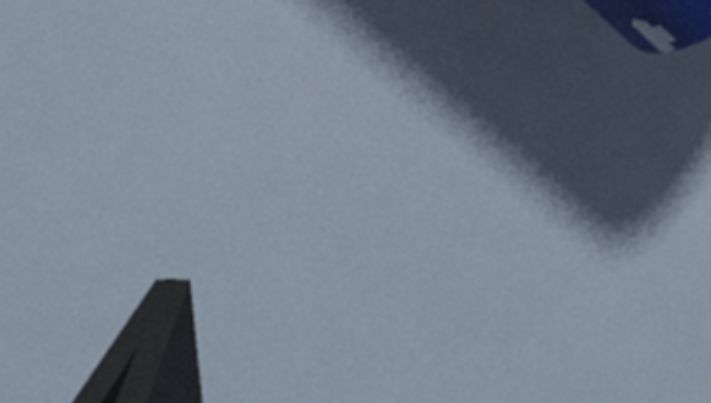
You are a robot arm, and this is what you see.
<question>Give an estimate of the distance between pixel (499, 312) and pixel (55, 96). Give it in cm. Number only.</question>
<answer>6.9</answer>
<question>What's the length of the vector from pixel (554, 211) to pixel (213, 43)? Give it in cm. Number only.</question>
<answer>5.2</answer>
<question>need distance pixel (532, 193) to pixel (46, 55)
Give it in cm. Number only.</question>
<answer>6.7</answer>
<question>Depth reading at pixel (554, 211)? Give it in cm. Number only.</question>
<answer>18.6</answer>
